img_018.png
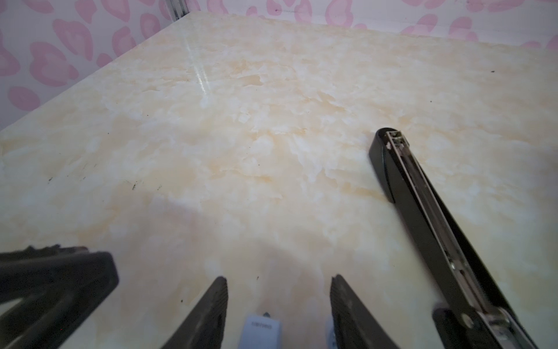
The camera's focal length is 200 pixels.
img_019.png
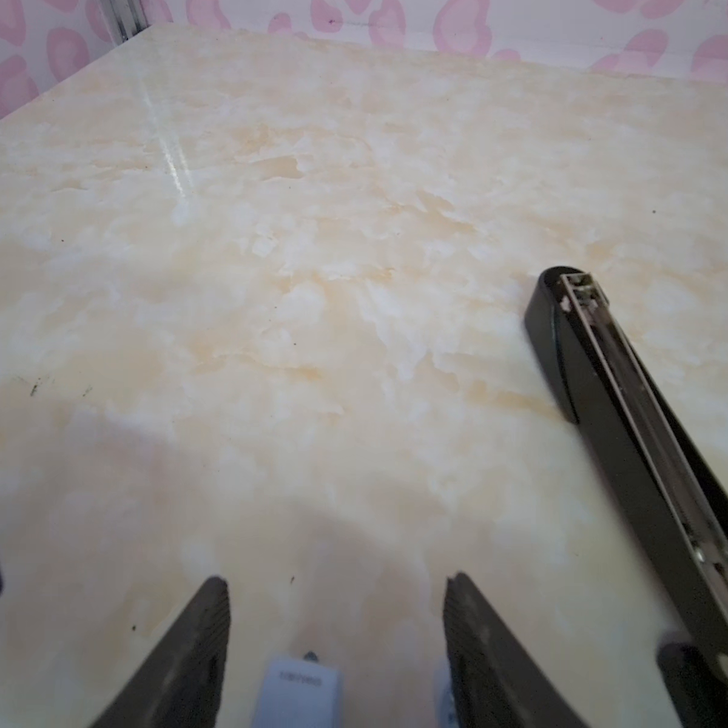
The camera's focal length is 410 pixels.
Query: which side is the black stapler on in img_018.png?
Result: right
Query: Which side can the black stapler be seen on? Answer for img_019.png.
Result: right
